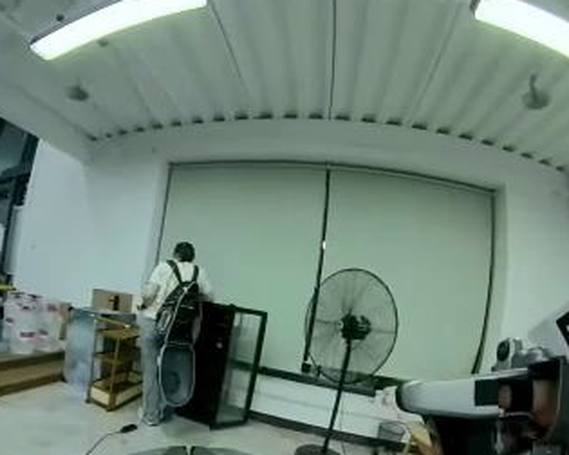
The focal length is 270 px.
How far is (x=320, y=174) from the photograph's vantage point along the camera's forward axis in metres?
3.022

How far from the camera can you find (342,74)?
2263 mm

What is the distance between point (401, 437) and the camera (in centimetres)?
196.4

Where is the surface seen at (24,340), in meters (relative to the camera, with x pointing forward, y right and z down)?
(1.737, -2.540, 1.000)

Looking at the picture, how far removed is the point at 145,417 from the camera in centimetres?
155.7

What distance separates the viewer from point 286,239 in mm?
2840

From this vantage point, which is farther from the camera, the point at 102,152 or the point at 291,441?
the point at 102,152

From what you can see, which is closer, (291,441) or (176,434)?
(176,434)

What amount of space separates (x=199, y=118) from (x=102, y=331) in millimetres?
2360

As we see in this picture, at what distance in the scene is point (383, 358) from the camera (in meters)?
1.799

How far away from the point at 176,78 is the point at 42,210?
2695 mm

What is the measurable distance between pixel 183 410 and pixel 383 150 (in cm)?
300.0

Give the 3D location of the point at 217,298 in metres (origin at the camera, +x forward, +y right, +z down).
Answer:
(2.703, -0.661, 0.719)

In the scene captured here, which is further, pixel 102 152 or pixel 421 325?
pixel 102 152

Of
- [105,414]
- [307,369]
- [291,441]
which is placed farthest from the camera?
[307,369]

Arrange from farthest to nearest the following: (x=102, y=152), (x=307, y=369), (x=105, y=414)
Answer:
1. (x=102, y=152)
2. (x=307, y=369)
3. (x=105, y=414)

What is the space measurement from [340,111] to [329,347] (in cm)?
208.2

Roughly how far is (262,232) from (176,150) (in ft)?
4.288

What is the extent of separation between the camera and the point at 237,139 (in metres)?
2.901

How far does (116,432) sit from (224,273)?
6.017ft

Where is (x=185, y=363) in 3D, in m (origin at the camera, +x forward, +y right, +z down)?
(1.710, -0.676, 0.972)

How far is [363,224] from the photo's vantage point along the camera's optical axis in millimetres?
2849

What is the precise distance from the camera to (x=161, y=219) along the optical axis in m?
2.966
